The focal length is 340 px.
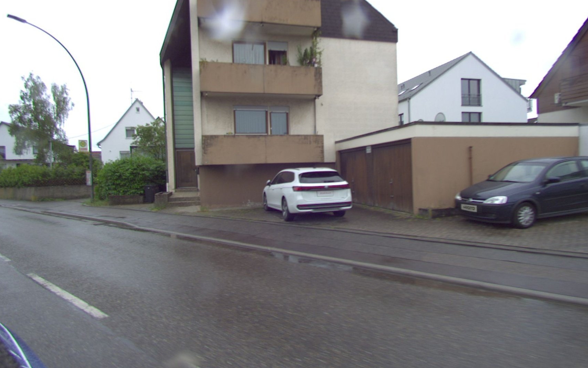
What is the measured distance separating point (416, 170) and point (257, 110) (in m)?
7.35

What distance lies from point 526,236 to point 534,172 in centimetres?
265

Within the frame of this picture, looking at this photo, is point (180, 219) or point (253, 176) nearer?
point (180, 219)

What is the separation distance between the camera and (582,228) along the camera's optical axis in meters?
7.09

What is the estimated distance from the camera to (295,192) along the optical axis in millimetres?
9052

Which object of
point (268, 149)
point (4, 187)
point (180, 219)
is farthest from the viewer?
point (4, 187)

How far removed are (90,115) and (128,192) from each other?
5.71 m

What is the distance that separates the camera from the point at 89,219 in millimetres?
13561

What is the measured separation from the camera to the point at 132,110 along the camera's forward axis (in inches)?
1492

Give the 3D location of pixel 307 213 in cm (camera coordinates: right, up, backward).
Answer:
(34, -73, -877)

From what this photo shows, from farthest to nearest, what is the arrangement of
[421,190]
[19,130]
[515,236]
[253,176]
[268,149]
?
[19,130]
[253,176]
[268,149]
[421,190]
[515,236]

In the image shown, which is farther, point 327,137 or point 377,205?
point 327,137

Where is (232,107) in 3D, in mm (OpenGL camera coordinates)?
(-2525, 3040, -14063)

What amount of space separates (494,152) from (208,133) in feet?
33.1

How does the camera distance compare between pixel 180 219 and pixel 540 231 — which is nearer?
pixel 540 231

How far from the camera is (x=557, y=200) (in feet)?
24.3

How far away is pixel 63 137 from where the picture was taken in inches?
1703

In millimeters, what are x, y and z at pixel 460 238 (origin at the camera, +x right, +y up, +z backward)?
(3729, -1183, -7768)

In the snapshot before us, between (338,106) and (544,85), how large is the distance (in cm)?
1107

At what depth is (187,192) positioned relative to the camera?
1850 cm

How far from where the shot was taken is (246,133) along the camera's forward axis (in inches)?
580

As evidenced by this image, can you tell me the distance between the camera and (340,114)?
1514 cm

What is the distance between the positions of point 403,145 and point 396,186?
129 centimetres
